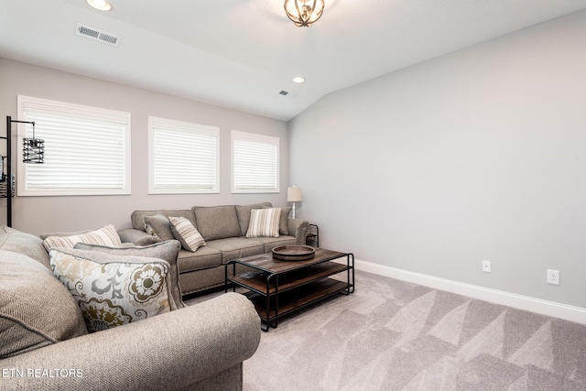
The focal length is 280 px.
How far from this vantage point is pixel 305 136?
4895mm

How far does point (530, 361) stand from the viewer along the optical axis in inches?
74.7

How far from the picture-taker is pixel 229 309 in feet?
3.54

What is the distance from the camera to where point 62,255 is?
111cm

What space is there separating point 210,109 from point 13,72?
209 cm

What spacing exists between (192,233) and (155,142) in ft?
4.58

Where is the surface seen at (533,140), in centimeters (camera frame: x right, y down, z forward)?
(228, -52, 266)

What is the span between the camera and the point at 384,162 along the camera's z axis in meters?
3.78

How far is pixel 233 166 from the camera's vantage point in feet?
14.8

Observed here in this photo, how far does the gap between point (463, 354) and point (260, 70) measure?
3.58 metres

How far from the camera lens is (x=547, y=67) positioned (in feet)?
8.52

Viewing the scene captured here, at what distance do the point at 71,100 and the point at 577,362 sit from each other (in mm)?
4981

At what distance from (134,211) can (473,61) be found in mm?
4283

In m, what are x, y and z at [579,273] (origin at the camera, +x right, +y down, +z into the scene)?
(2.51, 0.68, 2.46)

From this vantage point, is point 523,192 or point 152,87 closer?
point 523,192

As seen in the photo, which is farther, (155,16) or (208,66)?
(208,66)

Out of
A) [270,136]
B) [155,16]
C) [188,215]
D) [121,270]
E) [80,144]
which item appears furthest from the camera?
[270,136]

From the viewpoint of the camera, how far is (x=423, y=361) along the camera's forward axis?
75.2 inches

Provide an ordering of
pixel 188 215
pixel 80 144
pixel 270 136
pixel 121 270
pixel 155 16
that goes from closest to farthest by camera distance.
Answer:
pixel 121 270
pixel 155 16
pixel 80 144
pixel 188 215
pixel 270 136

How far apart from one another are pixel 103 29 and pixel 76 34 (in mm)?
242

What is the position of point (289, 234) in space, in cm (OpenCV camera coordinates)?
(-5, 59, 419)

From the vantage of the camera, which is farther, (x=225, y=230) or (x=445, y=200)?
(x=225, y=230)

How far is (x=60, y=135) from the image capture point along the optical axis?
3033mm
